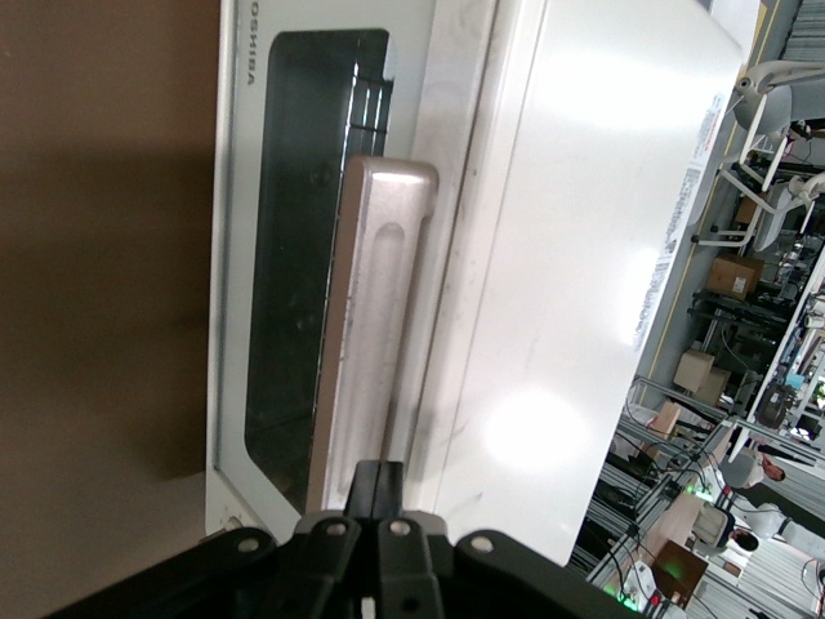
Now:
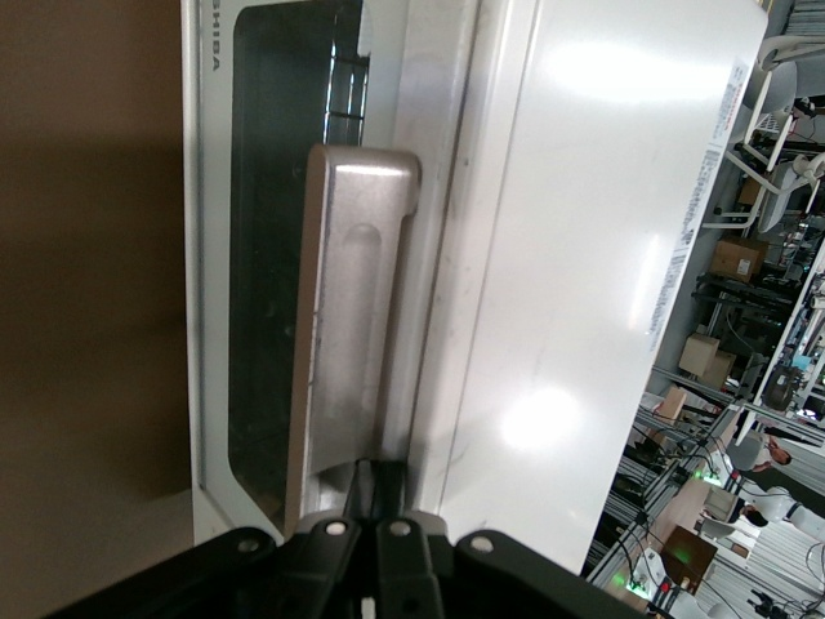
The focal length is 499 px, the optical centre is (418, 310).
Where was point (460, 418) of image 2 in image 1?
[463, 392]
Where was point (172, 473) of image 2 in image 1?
[186, 456]
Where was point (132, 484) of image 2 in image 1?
[149, 463]
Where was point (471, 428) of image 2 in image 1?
[471, 403]
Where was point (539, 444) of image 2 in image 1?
[531, 426]
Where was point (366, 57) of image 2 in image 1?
[390, 81]
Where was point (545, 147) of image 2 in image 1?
[541, 162]
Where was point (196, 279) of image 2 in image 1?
[221, 272]
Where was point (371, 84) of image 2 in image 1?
[394, 104]
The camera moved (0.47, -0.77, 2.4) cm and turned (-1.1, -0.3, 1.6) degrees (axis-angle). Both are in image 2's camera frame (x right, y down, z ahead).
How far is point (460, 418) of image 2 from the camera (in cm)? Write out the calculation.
Same point in image 1: (463, 392)
Lens distortion: small
With the camera's turn undone = (463, 392) rotated by (1.1, 0.3, -1.6) degrees = (468, 381)
Shift in y = 381 − 418 = -37 px
Pixels from centre = 381 − 310 = 71 px
Depth = (focal length × move down − pixels from centre × move ahead) ÷ shift = (499 × (-0.77) − 71 × 2.4) ÷ (-37) = (-384.23 − 170.4) ÷ (-37) = -554.63 ÷ (-37) = 15.0 cm
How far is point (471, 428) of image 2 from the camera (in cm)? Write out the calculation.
Same point in image 1: (471, 403)
Lens distortion: small
With the camera's turn undone = (471, 403) rotated by (1.1, 0.3, -1.6) degrees = (476, 392)
Shift in y = 392 − 428 = -36 px
Pixels from centre = 392 − 310 = 82 px
Depth = (focal length × move down − pixels from centre × move ahead) ÷ shift = (499 × (-0.77) − 82 × 2.4) ÷ (-36) = (-384.23 − 196.8) ÷ (-36) = -581.03 ÷ (-36) = 16.1 cm
